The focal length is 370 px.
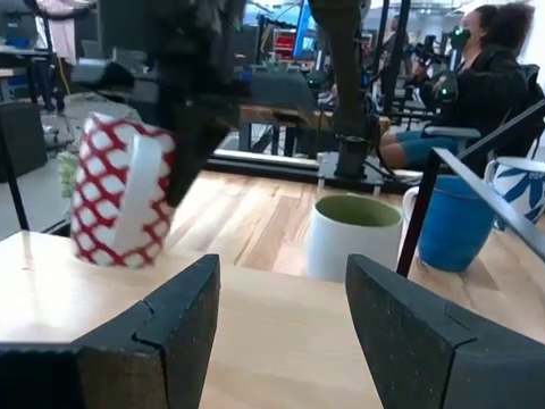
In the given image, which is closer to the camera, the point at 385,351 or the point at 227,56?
the point at 385,351

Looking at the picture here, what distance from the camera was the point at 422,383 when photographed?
6.9 cm

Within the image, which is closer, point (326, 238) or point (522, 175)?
point (326, 238)

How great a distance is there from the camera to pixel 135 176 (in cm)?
23.8

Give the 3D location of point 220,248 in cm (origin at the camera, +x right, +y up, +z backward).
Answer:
(-6.9, -5.8, -48.4)

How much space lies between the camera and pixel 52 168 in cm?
324.4

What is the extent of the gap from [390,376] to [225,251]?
0.404 meters

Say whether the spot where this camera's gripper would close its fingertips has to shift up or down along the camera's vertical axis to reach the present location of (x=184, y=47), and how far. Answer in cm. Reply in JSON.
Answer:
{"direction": "up", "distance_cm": 12.1}

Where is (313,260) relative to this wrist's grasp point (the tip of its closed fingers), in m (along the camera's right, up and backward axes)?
(0.040, -0.041, -0.291)

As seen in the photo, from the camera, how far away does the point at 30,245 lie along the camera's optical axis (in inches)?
14.13

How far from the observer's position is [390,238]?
365mm

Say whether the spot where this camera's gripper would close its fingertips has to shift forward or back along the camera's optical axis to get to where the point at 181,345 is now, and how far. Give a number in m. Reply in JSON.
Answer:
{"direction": "back", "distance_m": 0.044}

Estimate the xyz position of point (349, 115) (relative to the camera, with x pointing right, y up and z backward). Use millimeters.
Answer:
(133, 156, -652)

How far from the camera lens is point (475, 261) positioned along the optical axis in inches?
19.64

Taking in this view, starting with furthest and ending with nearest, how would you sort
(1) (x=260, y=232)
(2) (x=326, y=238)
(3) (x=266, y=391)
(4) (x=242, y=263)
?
1. (1) (x=260, y=232)
2. (4) (x=242, y=263)
3. (2) (x=326, y=238)
4. (3) (x=266, y=391)

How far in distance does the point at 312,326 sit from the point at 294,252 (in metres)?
0.205

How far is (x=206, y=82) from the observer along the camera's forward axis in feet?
0.827

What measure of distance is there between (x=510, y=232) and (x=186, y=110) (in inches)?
22.34

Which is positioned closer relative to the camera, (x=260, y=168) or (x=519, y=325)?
(x=519, y=325)

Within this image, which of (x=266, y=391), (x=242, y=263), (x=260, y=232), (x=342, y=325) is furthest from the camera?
(x=260, y=232)

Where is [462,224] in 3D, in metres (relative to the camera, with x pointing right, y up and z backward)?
(0.221, -0.023, -0.437)

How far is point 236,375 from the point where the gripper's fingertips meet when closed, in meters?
0.155

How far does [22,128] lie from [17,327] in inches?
134.47

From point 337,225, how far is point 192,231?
0.792ft

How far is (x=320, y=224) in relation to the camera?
1.245ft

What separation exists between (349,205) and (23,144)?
3420 millimetres

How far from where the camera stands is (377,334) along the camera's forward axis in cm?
8.7
